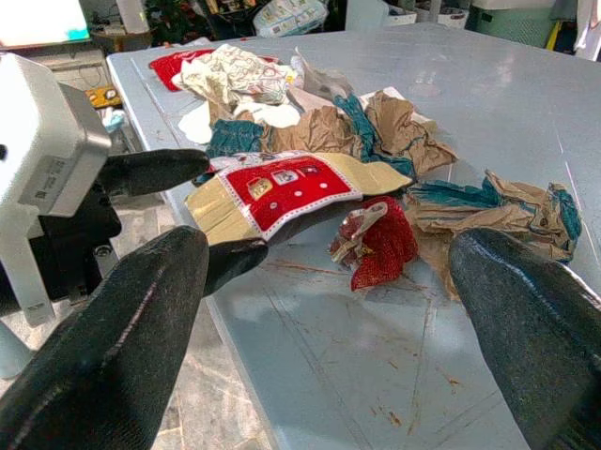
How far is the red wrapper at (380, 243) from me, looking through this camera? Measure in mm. 237 mm.
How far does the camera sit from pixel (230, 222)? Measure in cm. 25.7 cm.
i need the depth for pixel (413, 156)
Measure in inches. 12.8 in.
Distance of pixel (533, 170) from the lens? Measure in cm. 36.9 cm.
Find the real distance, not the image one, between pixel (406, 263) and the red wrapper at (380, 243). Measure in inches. 1.3 in.
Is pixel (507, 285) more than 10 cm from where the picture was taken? No.
